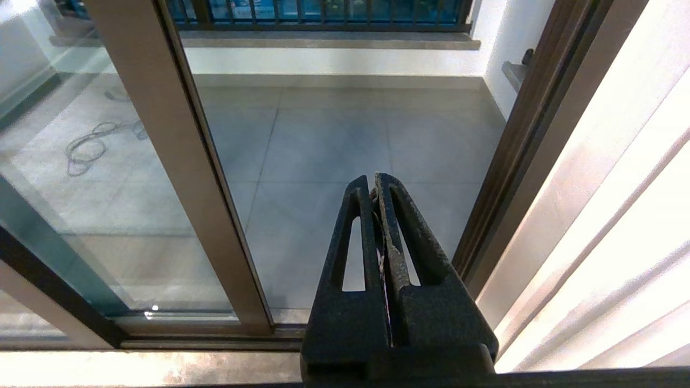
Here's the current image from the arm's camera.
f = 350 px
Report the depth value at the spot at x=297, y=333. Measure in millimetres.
1077 mm
